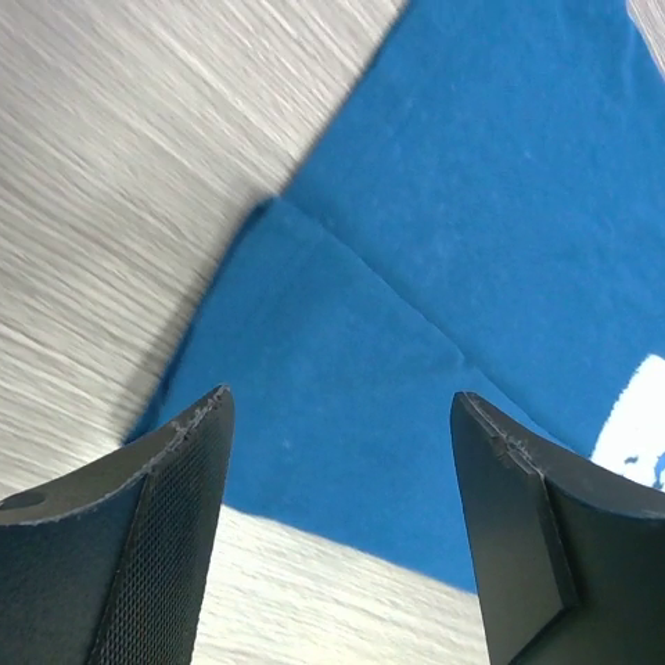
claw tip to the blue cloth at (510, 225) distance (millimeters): 169
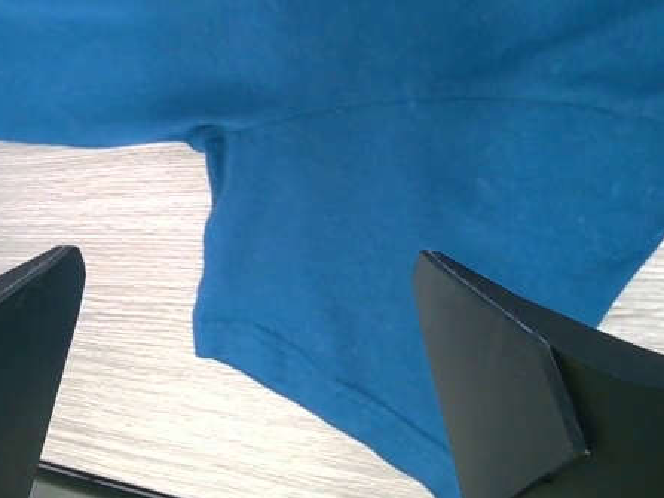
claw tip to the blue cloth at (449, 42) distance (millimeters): 134
